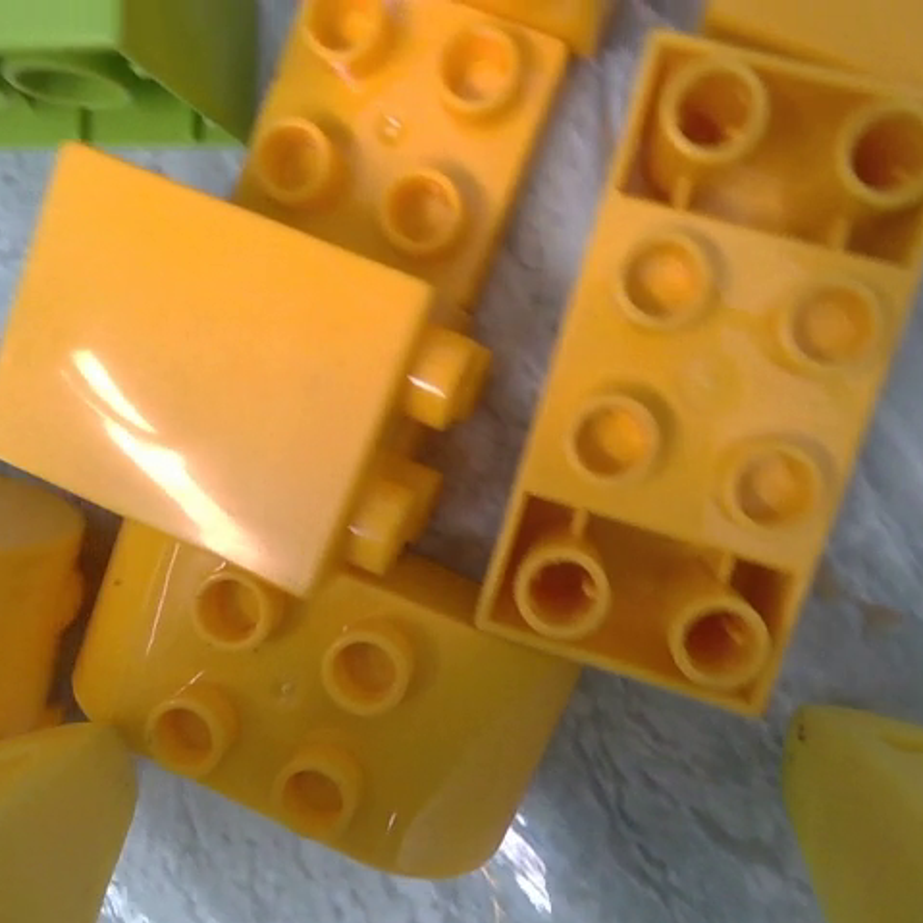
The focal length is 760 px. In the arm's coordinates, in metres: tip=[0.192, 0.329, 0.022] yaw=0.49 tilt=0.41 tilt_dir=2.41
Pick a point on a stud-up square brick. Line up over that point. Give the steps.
Stud-up square brick: pixel (309, 713)
Spot straight below the gripper: (454, 748)
Offset right in the picture: about -0.015 m
Offset up in the picture: about 0.007 m
Picture right, in the arm's axes = (cos(yaw), sin(yaw)) = (cos(0.49), sin(0.49)) = (0.882, 0.471)
Picture up, in the arm's axes = (-sin(yaw), cos(yaw)) = (-0.471, 0.882)
Move = offset right * picture right + offset up * picture up = -0.015 * (0.882, 0.471) + 0.007 * (-0.471, 0.882) = (-0.017, -0.001) m
Target = tip + move = (0.192, 0.329) + (-0.017, -0.001) = (0.175, 0.328) m
Length of the move = sqrt((-0.017)^2 + (-0.001)^2) = 0.017 m
Lined up before moving (within 0.02 m)? 0.017 < 0.02, so yes
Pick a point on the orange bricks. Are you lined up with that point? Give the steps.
Orange bricks: pixel (407, 135)
Spot straight below the gripper: (454, 748)
Offset right in the picture: about -0.004 m
Offset up in the picture: about 0.073 m
Picture right, in the arm's axes = (cos(yaw), sin(yaw)) = (cos(0.49), sin(0.49)) = (0.882, 0.471)
Picture up, in the arm's axes = (-sin(yaw), cos(yaw)) = (-0.471, 0.882)
Move = offset right * picture right + offset up * picture up = -0.004 * (0.882, 0.471) + 0.073 * (-0.471, 0.882) = (-0.038, 0.063) m
Target = tip + move = (0.192, 0.329) + (-0.038, 0.063) = (0.154, 0.392) m
Length of the move = sqrt((-0.038)^2 + 0.063^2) = 0.074 m
Lined up (within 0.02 m)? 0.074 >= 0.02, so no
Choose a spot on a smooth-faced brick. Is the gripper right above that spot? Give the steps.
Smooth-faced brick: pixel (203, 357)
Spot straight below the gripper: (454, 748)
Offset right in the picture: about -0.021 m
Offset up in the picture: about 0.048 m
Picture right, in the arm's axes = (cos(yaw), sin(yaw)) = (cos(0.49), sin(0.49)) = (0.882, 0.471)
Picture up, in the arm's axes = (-sin(yaw), cos(yaw)) = (-0.471, 0.882)
Move = offset right * picture right + offset up * picture up = -0.021 * (0.882, 0.471) + 0.048 * (-0.471, 0.882) = (-0.041, 0.032) m
Target = tip + move = (0.192, 0.329) + (-0.041, 0.032) = (0.151, 0.361) m
Length of the move = sqrt((-0.041)^2 + 0.032^2) = 0.052 m
Lined up (within 0.02 m)? 0.052 >= 0.02, so no
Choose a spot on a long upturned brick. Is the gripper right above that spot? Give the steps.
Long upturned brick: pixel (723, 367)
Spot straight below the gripper: (454, 748)
Offset right in the picture: about 0.029 m
Offset up in the picture: about 0.046 m
Picture right, in the arm's axes = (cos(yaw), sin(yaw)) = (cos(0.49), sin(0.49)) = (0.882, 0.471)
Picture up, in the arm's axes = (-sin(yaw), cos(yaw)) = (-0.471, 0.882)
Move = offset right * picture right + offset up * picture up = 0.029 * (0.882, 0.471) + 0.046 * (-0.471, 0.882) = (0.004, 0.054) m
Target = tip + move = (0.192, 0.329) + (0.004, 0.054) = (0.196, 0.383) m
Length of the move = sqrt(0.004^2 + 0.054^2) = 0.054 m
Lined up (within 0.02 m)? 0.054 >= 0.02, so no
